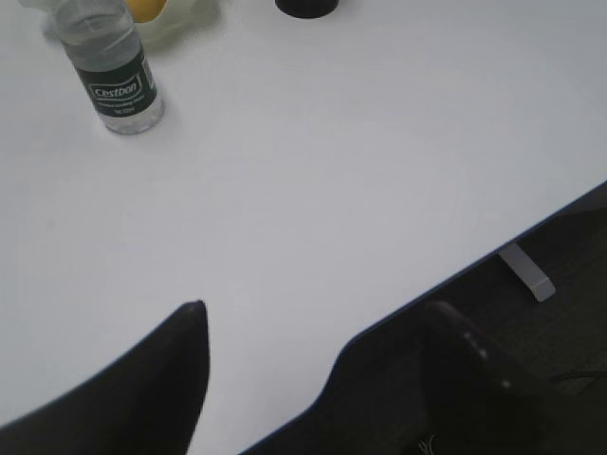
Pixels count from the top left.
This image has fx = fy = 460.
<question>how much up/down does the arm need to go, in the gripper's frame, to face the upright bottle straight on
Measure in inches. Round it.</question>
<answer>Up: 2 in</answer>
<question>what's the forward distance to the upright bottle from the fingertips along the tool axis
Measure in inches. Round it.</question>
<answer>11 in</answer>
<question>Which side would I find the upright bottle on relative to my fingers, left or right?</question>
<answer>Left</answer>
